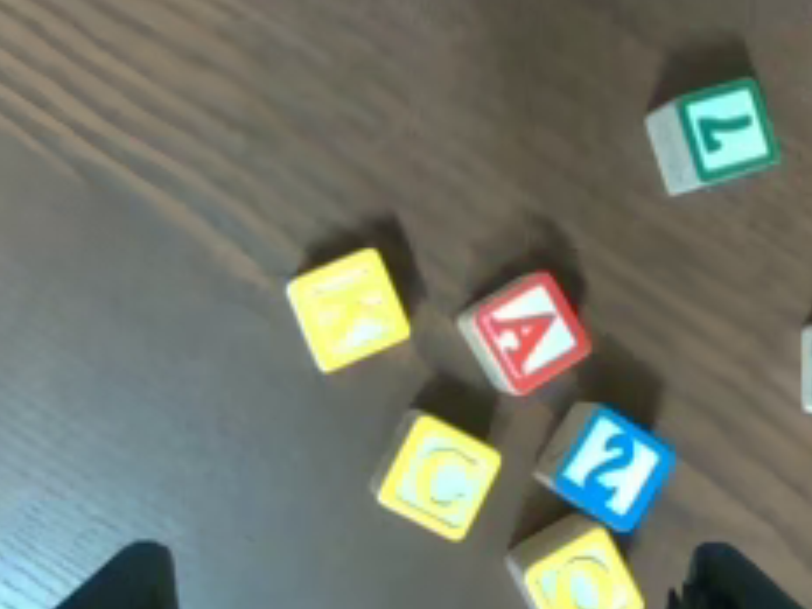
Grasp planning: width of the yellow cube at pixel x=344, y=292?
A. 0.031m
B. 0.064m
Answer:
A. 0.031m
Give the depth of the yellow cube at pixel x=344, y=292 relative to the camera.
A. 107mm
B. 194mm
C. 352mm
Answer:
C. 352mm
